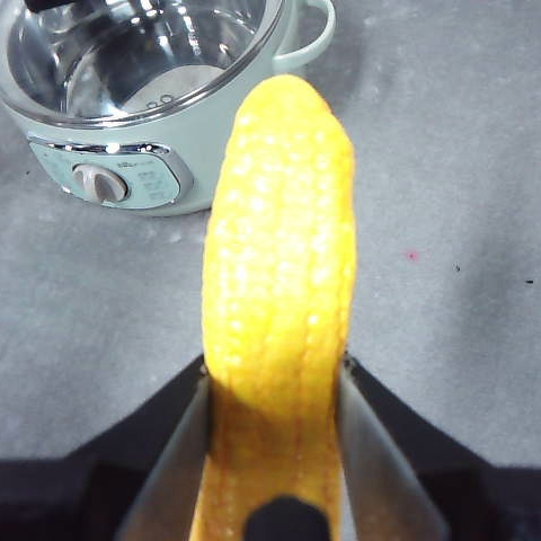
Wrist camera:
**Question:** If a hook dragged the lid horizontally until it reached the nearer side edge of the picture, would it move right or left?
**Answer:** left

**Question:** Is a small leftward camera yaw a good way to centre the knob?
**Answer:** yes

